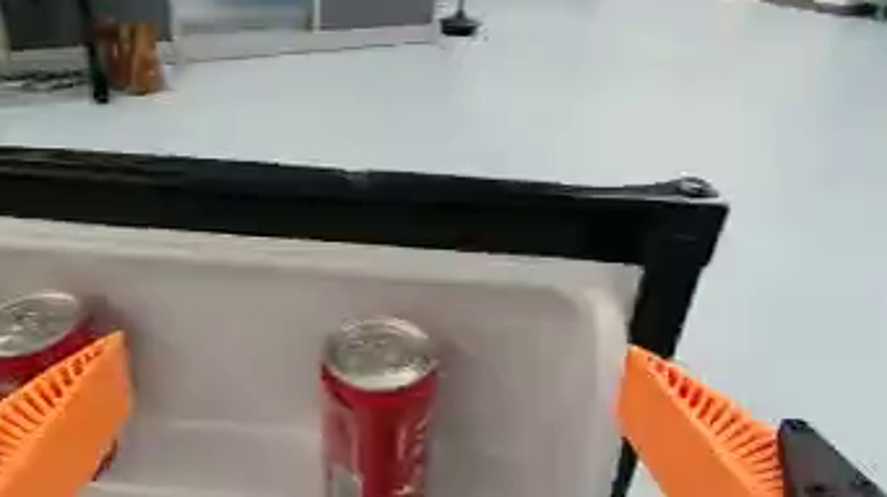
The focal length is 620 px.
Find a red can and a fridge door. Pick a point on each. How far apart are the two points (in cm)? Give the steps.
Red can: pixel (381, 428), depth ≈ 29.1 cm
Fridge door: pixel (303, 196), depth ≈ 30.0 cm
Offset in the image plane ≈ 11.5 cm
Depth offset = 30.0 - 29.1 = 0.9 cm
Straight-line distance = sqrt(offset in the image plane^2 + depth offset^2) = sqrt(11.5^2 + 0.9^2) = 11.5 cm
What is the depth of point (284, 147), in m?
2.584
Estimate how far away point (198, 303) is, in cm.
33.3
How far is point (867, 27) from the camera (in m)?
5.800
